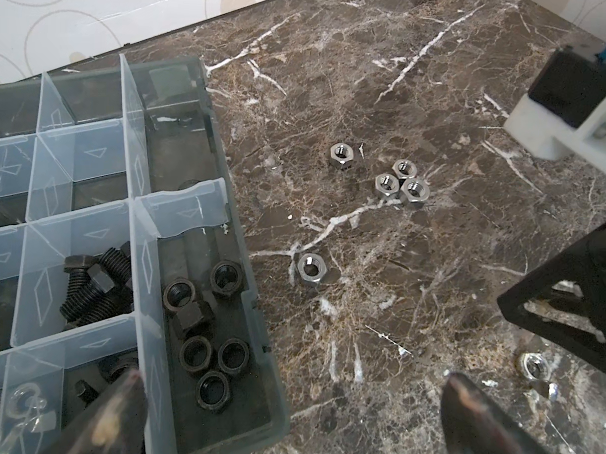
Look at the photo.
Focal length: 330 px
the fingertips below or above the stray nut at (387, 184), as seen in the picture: Below
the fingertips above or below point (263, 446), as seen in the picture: Above
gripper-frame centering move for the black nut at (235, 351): Left 2 inches, then down 4 inches
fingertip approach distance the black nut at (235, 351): 4 inches
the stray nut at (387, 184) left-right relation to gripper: Right
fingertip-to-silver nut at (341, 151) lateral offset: Right 2 inches
